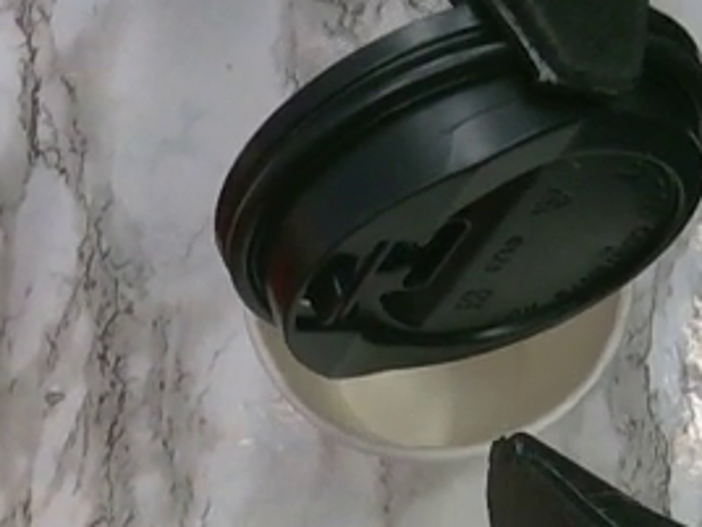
Is the black lid at 433,208 small enough across to fit a 0.1 metres opening? Answer: Yes
i need the depth for the black lid at 433,208
Give it in metres. Digits only. Answer: 0.156
